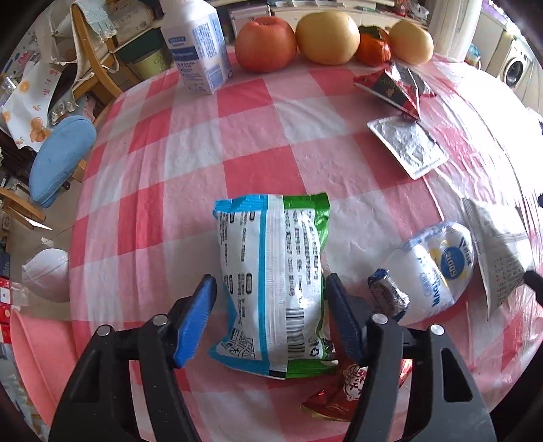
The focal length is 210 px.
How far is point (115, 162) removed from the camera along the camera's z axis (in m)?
0.184

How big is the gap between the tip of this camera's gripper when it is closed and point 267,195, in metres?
0.054

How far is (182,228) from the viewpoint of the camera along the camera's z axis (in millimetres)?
146

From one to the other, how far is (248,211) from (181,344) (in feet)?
0.264

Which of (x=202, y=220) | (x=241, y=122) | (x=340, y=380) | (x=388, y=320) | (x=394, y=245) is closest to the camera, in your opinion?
(x=388, y=320)

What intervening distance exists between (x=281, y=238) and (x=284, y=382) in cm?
9.4

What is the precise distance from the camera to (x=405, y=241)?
127 mm

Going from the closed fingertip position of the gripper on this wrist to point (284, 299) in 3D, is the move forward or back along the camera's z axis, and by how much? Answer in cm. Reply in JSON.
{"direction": "back", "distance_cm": 3.6}

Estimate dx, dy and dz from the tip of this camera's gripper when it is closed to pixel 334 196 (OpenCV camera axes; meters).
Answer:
(0.044, -0.055, 0.012)

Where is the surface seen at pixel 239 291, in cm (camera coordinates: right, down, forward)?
(-1.7, 3.4, 10.0)

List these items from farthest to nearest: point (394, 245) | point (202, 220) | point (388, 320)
point (202, 220), point (394, 245), point (388, 320)

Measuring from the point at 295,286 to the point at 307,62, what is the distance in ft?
0.861

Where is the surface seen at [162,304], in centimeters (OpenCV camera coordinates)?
(-8.0, 5.8, 12.9)

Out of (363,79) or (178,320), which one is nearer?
(178,320)

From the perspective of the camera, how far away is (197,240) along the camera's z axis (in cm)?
14.2

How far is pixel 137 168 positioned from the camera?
173mm

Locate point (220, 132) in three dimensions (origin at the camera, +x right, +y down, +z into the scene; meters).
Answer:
(-0.048, -0.085, 0.174)

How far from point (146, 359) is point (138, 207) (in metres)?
0.146

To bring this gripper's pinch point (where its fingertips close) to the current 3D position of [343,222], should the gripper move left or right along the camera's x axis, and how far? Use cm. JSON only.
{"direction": "right", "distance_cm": 4.8}

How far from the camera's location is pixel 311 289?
9.9 centimetres

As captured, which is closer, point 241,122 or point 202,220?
point 202,220

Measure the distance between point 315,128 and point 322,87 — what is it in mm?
70

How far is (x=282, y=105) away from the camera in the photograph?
0.585 ft

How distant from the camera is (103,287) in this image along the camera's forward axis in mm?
137

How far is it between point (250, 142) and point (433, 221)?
16.4 cm

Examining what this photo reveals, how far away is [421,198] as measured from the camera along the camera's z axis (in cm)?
13.5

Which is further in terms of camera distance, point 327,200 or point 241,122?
point 241,122
